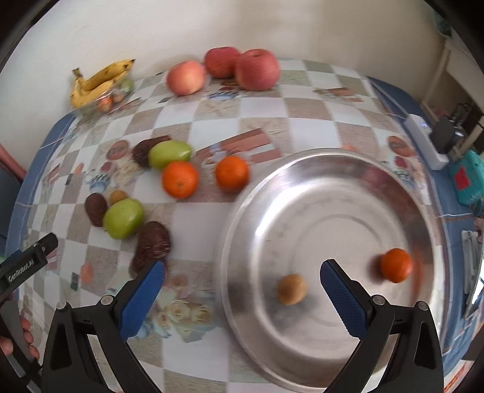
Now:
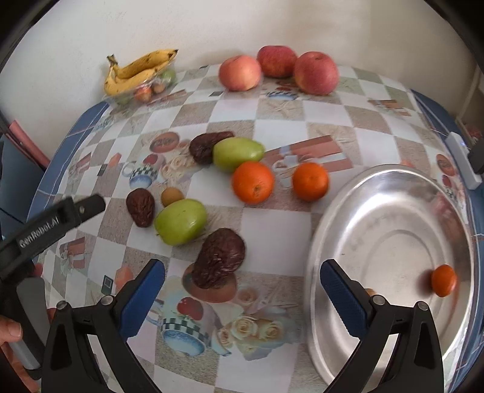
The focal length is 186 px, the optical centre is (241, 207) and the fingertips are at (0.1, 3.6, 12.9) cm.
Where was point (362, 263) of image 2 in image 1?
[290, 249]
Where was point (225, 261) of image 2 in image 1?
[152, 248]
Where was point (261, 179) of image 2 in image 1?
[184, 175]
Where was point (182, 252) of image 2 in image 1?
[128, 245]
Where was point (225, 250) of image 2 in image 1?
[151, 239]
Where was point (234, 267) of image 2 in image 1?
[162, 254]
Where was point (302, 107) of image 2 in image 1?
[238, 104]
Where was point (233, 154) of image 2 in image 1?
[163, 155]
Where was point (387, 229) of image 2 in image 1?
[319, 214]
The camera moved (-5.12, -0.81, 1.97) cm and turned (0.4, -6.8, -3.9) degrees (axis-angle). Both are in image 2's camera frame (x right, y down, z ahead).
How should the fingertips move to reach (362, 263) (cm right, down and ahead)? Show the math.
Same point in image 1: (290, 249)
Lens distortion: too large to triangulate
Estimated depth: about 14.2 cm
Right of the camera: about 11.4 cm
Down from the camera: about 5.3 cm
From the fingertips = (right, down, depth) - fingertips = (11.4, 5.3, 14.2) - (0.1, 3.6, 12.9) = (11.3, 1.7, 1.3) cm
Would the fingertips close on that exact spot? no
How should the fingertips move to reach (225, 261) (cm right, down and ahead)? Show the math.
Same point in image 1: (152, 248)
Lens distortion: too large to triangulate
Estimated depth: about 13.9 cm
Right of the camera = (x - centre x) * depth / focal length = (225 - 241) * 13.9 / 186 = -1.2 cm
Down from the camera = (y - centre y) * depth / focal length = (261 - 207) * 13.9 / 186 = 4.0 cm
From the fingertips = (right, down, depth) - fingertips = (-1.2, 4.0, 13.9) - (0.1, 3.6, 12.9) = (-1.3, 0.4, 1.0) cm
Would the fingertips close on that exact spot? maybe
